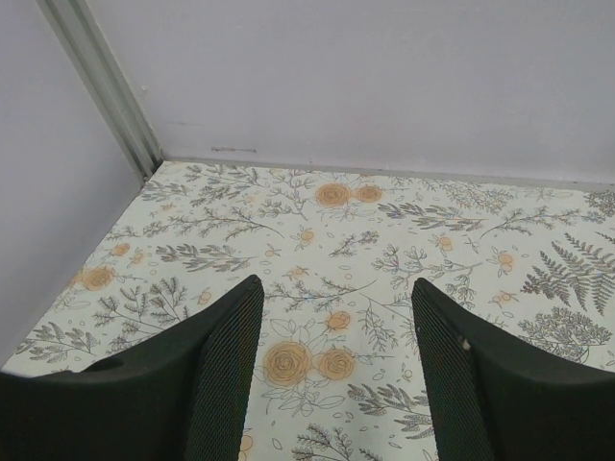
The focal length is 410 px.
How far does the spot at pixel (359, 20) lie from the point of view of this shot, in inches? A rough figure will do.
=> Depth: 15 in.
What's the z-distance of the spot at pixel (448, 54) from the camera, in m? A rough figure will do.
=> It's about 0.38 m away.
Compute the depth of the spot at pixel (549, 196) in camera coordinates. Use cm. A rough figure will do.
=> It's roughly 42 cm from the lens.
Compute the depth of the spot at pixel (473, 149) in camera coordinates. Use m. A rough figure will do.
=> The spot at pixel (473, 149) sits about 0.45 m away.
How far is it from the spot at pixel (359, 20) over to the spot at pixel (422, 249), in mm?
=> About 224 mm apart.
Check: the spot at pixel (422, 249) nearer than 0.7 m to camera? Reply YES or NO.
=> YES.
